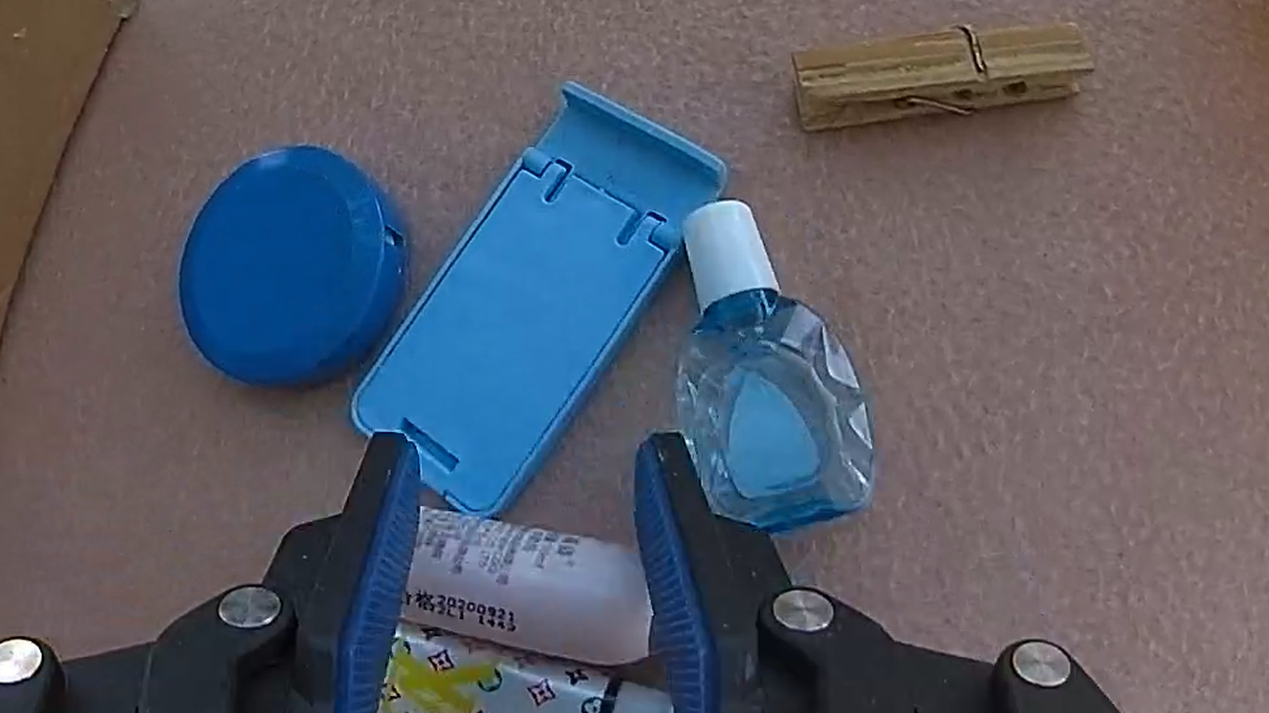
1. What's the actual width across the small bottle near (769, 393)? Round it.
3 centimetres
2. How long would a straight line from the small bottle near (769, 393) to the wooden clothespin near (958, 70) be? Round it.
7 centimetres
